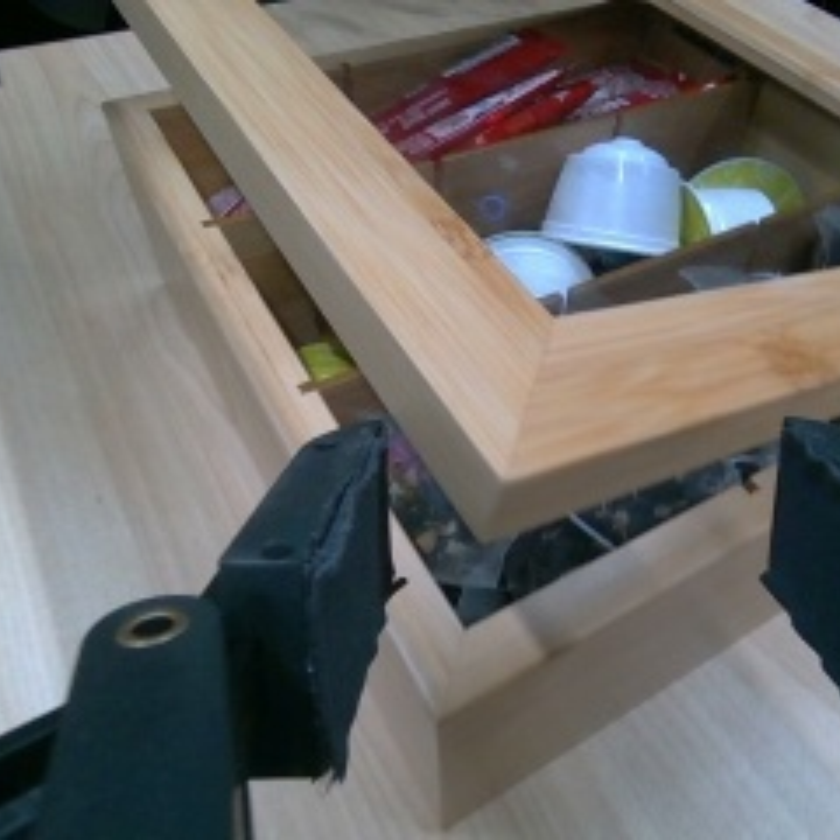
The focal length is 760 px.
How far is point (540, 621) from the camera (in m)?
0.14
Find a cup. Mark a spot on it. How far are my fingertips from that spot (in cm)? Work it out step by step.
Where the fingertips would meet: pixel (576, 464), depth ≈ 11.2 cm
Cup: pixel (617, 190), depth ≈ 23.7 cm
Forward = object depth − fingertip depth = 23.7 − 11.2 = 12.5 cm
Right of the fingertips ≈ 2.3 cm
Down from the fingertips ≈ -7.8 cm
Straight-line distance = √(forward² + right² + down²) = √(12.5² + 2.3² + (-7.8)²) = 14.9 cm
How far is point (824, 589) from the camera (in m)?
0.09
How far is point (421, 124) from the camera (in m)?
0.27
